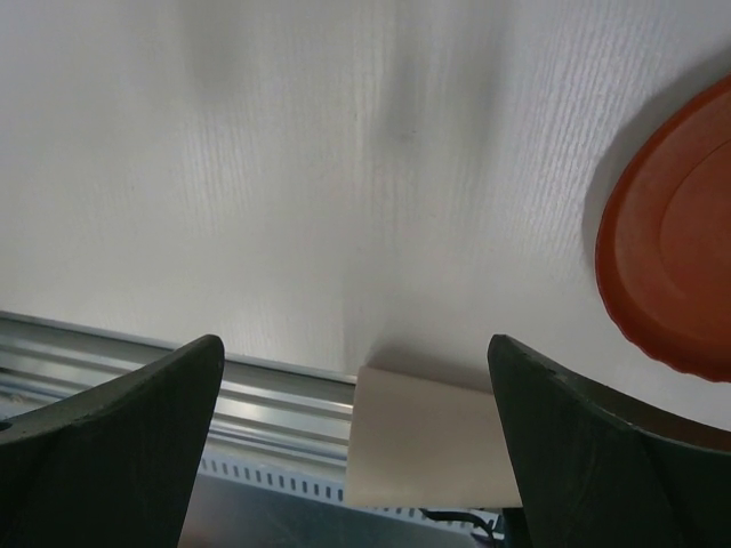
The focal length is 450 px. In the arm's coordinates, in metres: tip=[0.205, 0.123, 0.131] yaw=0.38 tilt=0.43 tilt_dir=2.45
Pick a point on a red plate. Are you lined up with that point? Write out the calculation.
Red plate: at (664, 242)
Spot straight below the gripper: (402, 216)
Offset right in the image: about 0.134 m
Offset up in the image: about -0.001 m
Image right, in the arm's axes = (cos(yaw), sin(yaw)) = (cos(0.38), sin(0.38)) = (0.929, 0.371)
Image up, in the arm's axes = (-sin(yaw), cos(yaw)) = (-0.371, 0.929)
Move = offset right * image right + offset up * image up = 0.134 * (0.929, 0.371) + (-0.001) * (-0.371, 0.929) = (0.125, 0.049) m
Target = tip + move = (0.205, 0.123) + (0.125, 0.049) = (0.330, 0.172) m
Length of the move = sqrt(0.125^2 + 0.049^2) = 0.134 m
Lined up (within 0.02 m)? 0.134 >= 0.02, so no
